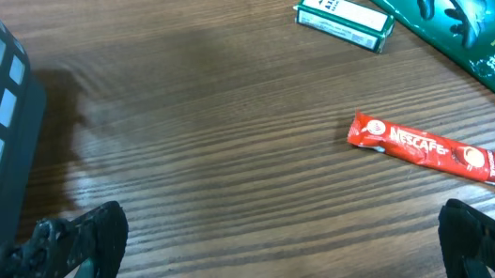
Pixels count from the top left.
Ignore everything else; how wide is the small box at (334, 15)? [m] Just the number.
0.035
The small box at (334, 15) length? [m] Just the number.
0.094
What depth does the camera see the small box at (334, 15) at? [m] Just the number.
0.300
